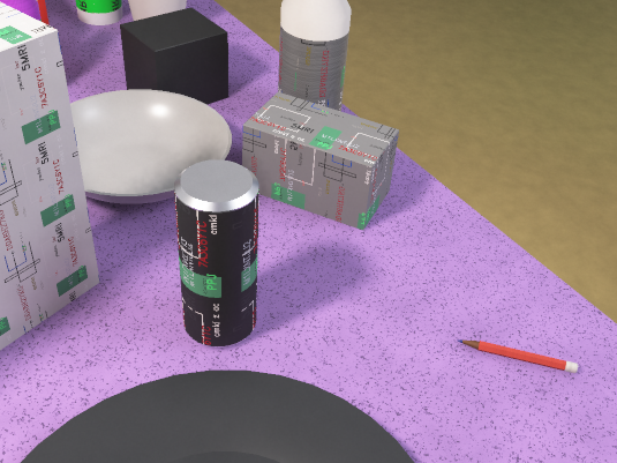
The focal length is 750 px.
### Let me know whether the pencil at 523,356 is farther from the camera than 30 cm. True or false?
True

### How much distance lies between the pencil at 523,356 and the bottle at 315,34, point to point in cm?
34.4 cm

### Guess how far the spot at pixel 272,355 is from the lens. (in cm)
54.5 cm

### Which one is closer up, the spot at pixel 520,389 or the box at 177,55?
The spot at pixel 520,389

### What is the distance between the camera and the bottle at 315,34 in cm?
68.7 cm

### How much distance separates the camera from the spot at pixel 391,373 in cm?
53.8 cm

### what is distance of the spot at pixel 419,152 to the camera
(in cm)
244.5 cm

